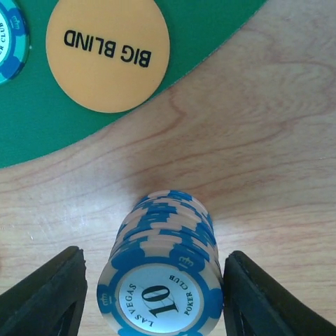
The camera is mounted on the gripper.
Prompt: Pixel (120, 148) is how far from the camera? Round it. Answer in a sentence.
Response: Pixel (120, 148) has a depth from the camera of 5 in.

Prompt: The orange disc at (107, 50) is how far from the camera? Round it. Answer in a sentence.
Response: The orange disc at (107, 50) has a depth from the camera of 4 in.

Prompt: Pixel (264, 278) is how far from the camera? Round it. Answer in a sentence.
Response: Pixel (264, 278) has a depth from the camera of 3 in.

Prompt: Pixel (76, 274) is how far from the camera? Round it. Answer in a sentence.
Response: Pixel (76, 274) has a depth from the camera of 3 in.

